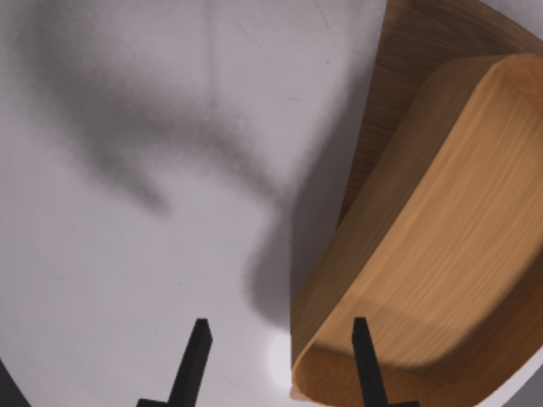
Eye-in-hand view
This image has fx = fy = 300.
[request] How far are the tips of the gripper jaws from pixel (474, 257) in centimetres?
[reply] The separation between the fingertips and pixel (474, 257) measures 19.1 cm.
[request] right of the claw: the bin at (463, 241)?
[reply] yes
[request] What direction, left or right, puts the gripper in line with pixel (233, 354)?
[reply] With the gripper as reference, pixel (233, 354) sits to the left.
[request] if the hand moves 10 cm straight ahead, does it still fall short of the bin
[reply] no
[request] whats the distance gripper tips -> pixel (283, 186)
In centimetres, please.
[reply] The separation between the fingertips and pixel (283, 186) measures 10.0 cm.
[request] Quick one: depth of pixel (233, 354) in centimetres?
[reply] Pixel (233, 354) appears at a camera distance of 29.0 cm.
